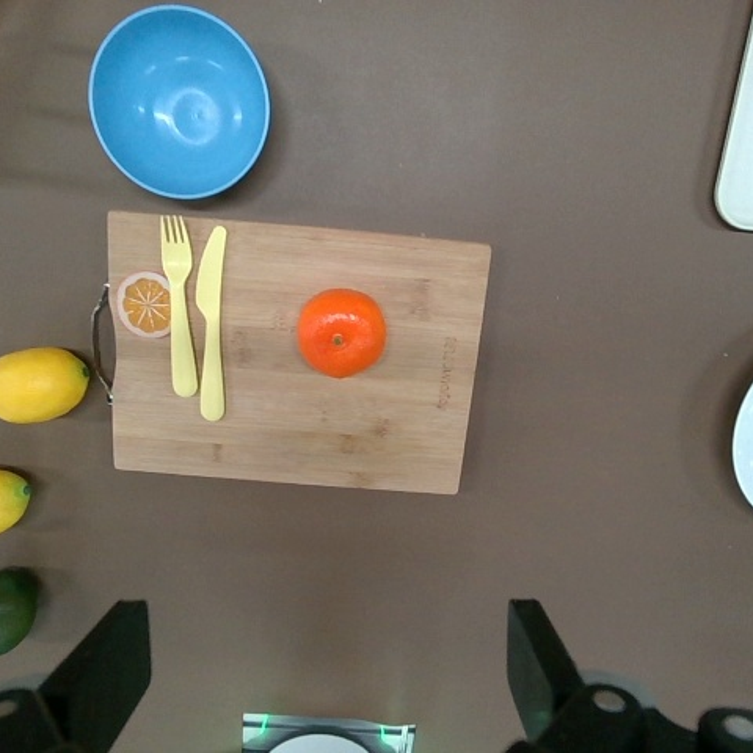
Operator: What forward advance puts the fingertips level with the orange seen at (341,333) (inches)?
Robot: 12.9 inches
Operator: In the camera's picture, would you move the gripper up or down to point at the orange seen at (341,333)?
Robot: up
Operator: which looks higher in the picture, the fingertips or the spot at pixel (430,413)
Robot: the spot at pixel (430,413)
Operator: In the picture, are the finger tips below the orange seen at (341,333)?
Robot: yes
